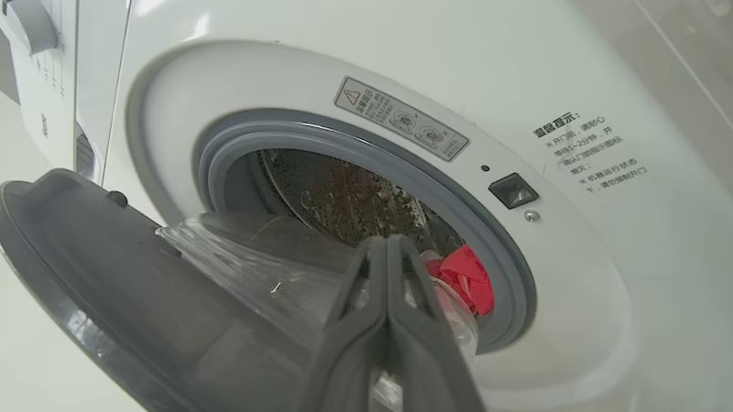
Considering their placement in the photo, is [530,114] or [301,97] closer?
[530,114]

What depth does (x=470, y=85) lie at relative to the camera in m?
0.196

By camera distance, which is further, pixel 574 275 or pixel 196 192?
pixel 196 192

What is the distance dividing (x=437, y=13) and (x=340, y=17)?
0.046 metres

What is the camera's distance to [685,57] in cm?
19.1

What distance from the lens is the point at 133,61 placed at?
29.6 cm

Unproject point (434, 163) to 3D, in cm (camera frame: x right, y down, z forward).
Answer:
(4.1, -2.6, 27.0)

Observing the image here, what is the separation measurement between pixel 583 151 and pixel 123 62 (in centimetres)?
29.3

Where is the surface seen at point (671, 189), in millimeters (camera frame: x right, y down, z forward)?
(133, -7, 192)

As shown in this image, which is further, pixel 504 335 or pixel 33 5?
pixel 504 335

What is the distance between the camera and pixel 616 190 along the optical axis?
8.08 inches

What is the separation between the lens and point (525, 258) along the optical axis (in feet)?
1.003

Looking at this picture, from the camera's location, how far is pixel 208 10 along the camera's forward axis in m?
0.228

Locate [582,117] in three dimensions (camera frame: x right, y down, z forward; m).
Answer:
(0.090, -0.037, 0.184)

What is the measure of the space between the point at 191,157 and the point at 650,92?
0.343 meters

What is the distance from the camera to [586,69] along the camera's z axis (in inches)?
6.61

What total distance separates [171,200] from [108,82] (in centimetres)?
17.7

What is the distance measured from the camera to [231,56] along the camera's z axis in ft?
0.874

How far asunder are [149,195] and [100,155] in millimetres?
60

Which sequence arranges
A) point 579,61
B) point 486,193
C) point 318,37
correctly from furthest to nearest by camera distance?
point 486,193 → point 318,37 → point 579,61

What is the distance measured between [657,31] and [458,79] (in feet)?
0.277

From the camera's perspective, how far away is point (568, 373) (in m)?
0.396

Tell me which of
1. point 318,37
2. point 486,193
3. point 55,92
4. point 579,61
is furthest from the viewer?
point 55,92
